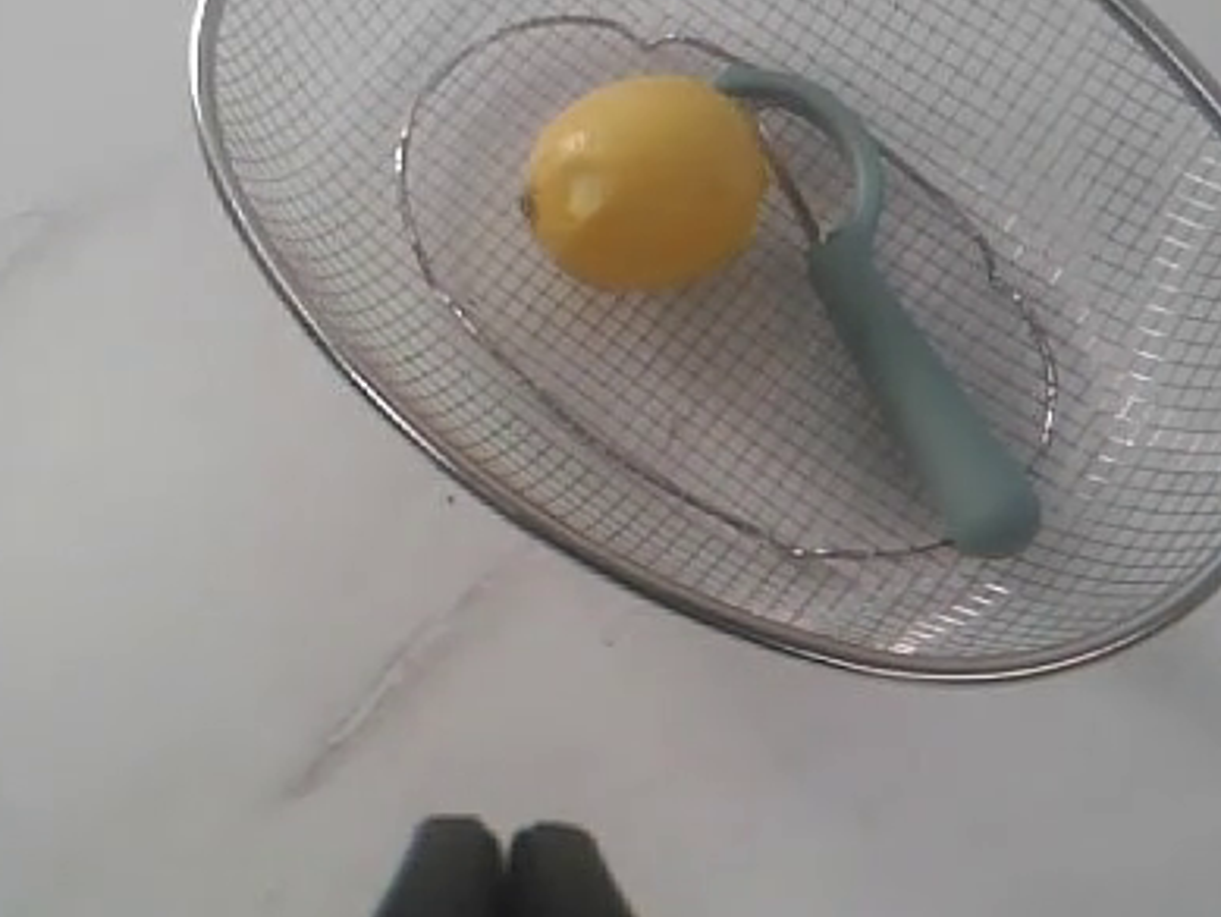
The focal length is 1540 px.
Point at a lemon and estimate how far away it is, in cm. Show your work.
Pixel: (648, 174)
Opposite edges: (528, 183), (767, 183)
Size in pixels = 767 - 528 = 239 px
True size ≈ 6.3 cm
Distance from the camera = focal length · true size / size in pixels = 1540 · 6.3 / 239 = 40.6 cm
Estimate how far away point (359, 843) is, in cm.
41.3
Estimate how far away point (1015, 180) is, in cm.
44.2
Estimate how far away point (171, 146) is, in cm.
47.9
